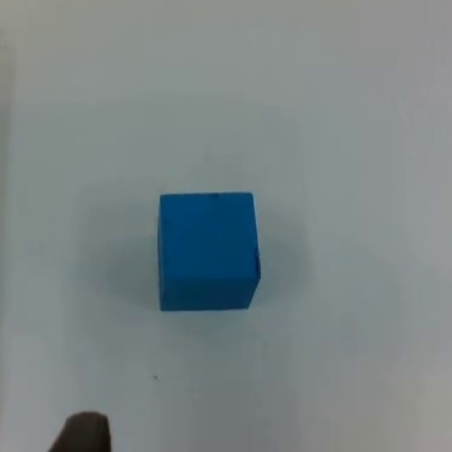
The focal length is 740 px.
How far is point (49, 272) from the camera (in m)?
0.43
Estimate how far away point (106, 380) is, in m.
0.40
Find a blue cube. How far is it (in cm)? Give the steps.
Location: (207, 251)
Opposite edges: (207, 192), (210, 309)
Span in the image = √((210 - 207)² + (309 - 192)²) = 117 px
Actual span ≈ 6.5 cm
Distance from the camera = focal length · actual span / span in the image = 740 · 6.5 / 117 = 41.1 cm
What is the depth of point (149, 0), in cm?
52.0
